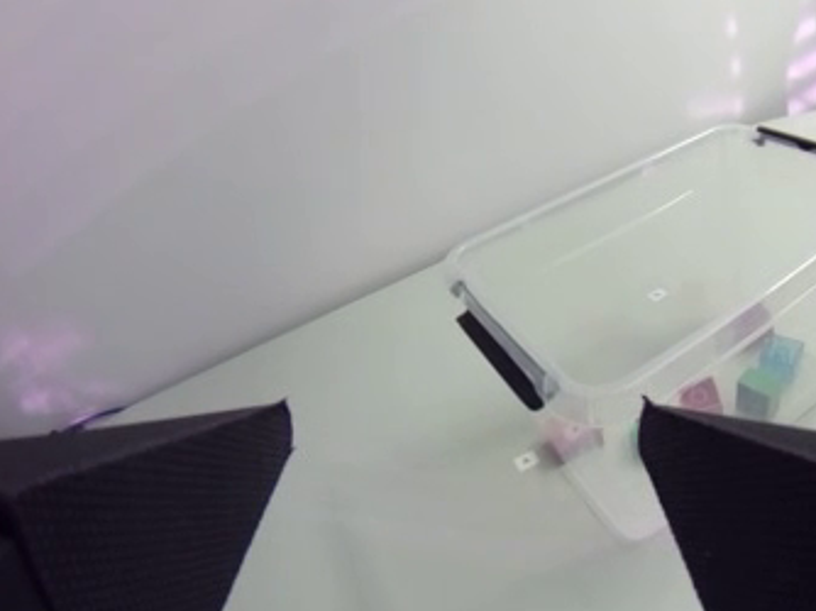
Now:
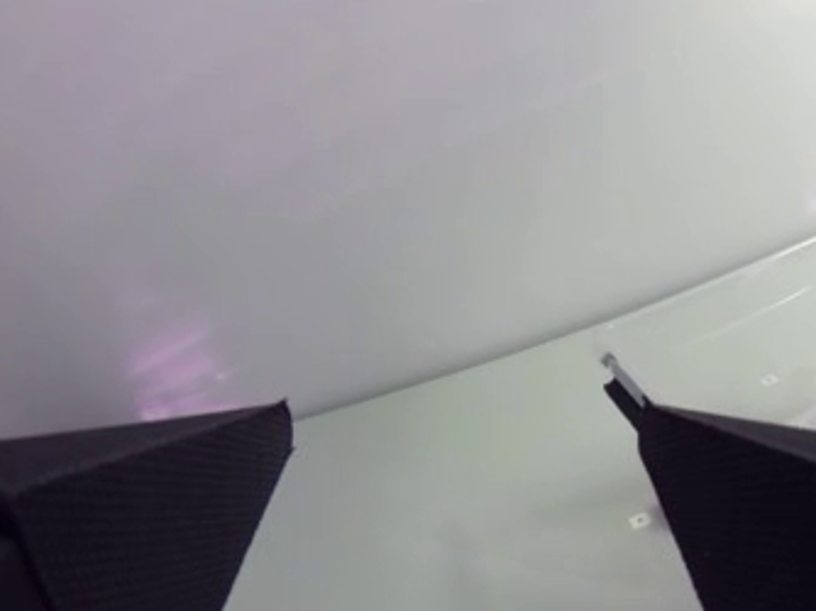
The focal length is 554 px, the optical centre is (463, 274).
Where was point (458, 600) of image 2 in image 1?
[342, 571]
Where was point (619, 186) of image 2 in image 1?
[477, 101]
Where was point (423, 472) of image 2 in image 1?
hidden
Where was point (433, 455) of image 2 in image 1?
[303, 410]
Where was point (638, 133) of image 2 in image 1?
[495, 43]
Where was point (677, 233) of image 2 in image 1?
[546, 146]
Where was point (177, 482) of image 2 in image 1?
on the gripper
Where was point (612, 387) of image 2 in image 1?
[464, 319]
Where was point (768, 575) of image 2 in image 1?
on the gripper
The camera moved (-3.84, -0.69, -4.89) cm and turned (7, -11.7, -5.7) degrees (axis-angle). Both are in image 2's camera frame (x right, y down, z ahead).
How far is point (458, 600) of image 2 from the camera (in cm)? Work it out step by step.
Same point in image 1: (342, 571)
Lens distortion: too large to triangulate
Depth ≈ 41.1 cm
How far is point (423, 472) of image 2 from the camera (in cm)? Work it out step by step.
Same point in image 1: hidden, so can't triangulate
Depth ≈ 59.1 cm
